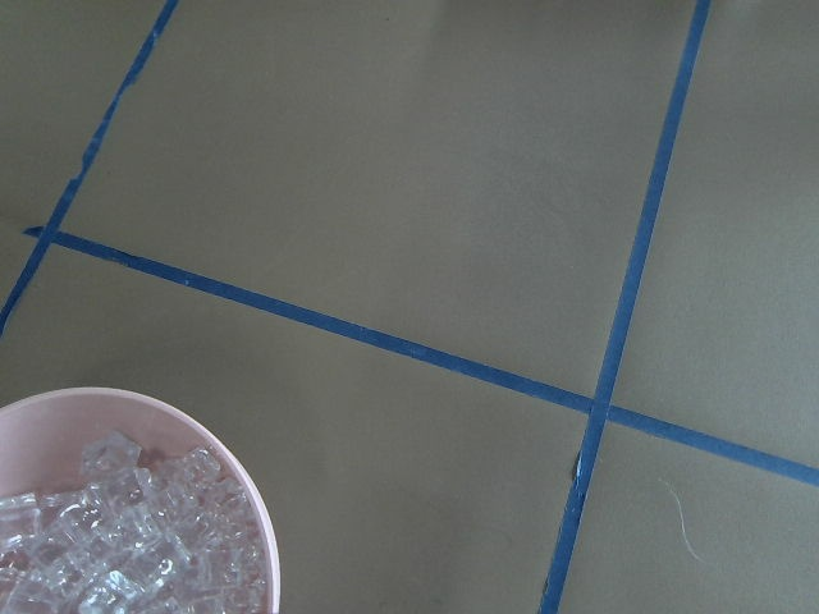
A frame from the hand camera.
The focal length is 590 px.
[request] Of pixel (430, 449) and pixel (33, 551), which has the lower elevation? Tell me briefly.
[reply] Of pixel (430, 449) and pixel (33, 551), pixel (430, 449) is lower.
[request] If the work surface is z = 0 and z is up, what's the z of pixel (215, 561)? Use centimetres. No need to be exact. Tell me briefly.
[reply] Relative to the work surface, the height of pixel (215, 561) is 4 centimeters.
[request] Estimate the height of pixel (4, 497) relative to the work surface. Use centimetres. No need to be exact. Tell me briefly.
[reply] Relative to the work surface, the height of pixel (4, 497) is 5 centimeters.
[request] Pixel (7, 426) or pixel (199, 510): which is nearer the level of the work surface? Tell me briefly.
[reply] Of pixel (7, 426) and pixel (199, 510), pixel (199, 510) is lower.
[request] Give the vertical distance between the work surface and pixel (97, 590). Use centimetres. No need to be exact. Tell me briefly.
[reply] Measured up from the work surface, pixel (97, 590) is at 6 centimeters.
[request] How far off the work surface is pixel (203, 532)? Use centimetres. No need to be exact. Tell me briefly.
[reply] Pixel (203, 532) is 4 centimeters above the work surface.
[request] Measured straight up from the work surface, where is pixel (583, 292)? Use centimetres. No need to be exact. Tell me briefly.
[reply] Measured up from the work surface, pixel (583, 292) is at 0 centimeters.
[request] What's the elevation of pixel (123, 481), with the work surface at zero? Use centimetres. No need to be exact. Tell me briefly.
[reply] Pixel (123, 481) is 4 centimeters above the work surface.
